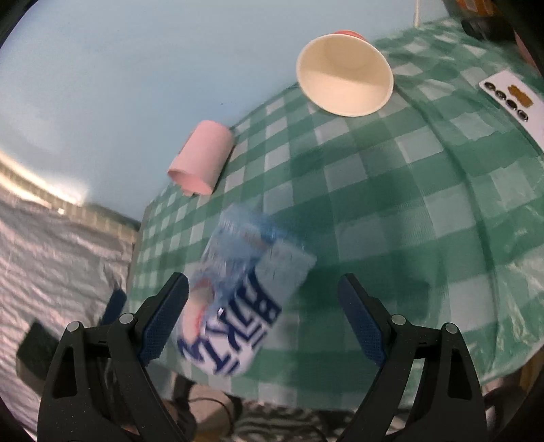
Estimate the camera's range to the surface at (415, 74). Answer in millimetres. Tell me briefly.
Maybe 138 mm.

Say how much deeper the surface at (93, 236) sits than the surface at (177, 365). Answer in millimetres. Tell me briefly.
Estimated 344 mm.

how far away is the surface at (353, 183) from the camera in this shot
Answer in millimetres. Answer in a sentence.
It's 154 mm away.

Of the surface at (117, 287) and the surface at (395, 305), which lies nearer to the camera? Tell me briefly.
Looks like the surface at (395, 305).

